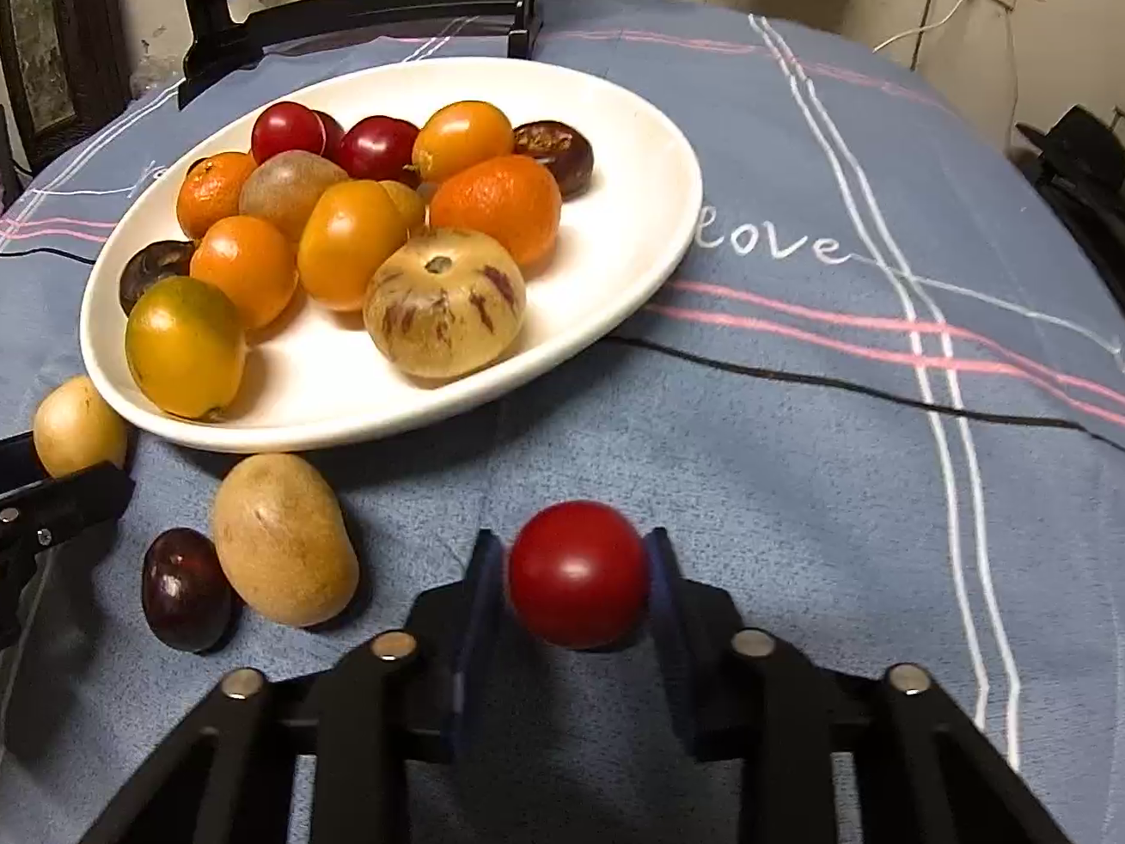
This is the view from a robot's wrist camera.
If the small red fruit at pixel (577, 571) were slid straight toward the tan oval fruit at pixel (283, 537), would it move left or right across the image?

left

Suppose a straight sweep across the picture passes the tan oval fruit at pixel (283, 537) and then the small red fruit at pixel (577, 571). Does it end on the left or right side?

right

